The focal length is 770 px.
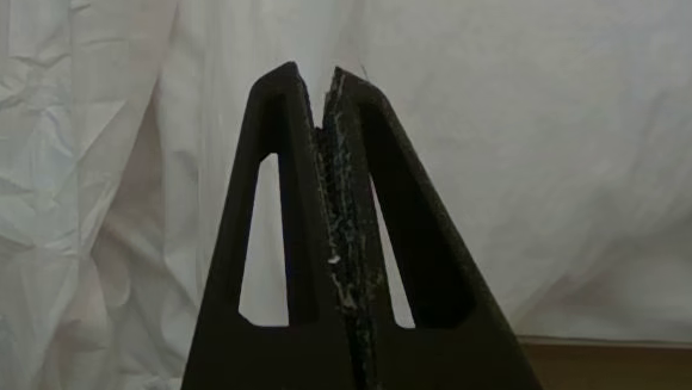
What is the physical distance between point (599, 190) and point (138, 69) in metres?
0.221

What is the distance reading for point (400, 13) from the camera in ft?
1.153

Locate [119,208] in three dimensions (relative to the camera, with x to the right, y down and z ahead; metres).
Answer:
(-0.127, 0.007, 0.422)

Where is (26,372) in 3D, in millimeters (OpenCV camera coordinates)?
(-156, 86, 368)

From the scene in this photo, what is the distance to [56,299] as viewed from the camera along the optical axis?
34.6 cm

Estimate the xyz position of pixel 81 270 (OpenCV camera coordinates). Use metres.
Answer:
(-0.122, 0.034, 0.345)

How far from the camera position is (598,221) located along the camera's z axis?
38.2cm

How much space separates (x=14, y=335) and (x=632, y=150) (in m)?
0.305

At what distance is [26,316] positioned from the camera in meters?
0.352

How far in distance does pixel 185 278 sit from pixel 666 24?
0.274 meters

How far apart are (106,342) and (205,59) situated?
180 millimetres

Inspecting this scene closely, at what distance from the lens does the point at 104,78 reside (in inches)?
13.07

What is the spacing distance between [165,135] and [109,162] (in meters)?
0.069

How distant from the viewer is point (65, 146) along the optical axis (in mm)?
328

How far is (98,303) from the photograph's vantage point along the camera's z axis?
432mm

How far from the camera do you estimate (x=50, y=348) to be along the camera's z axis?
1.186 ft

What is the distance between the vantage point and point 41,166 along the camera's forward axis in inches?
12.93

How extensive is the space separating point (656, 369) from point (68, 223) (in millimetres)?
503
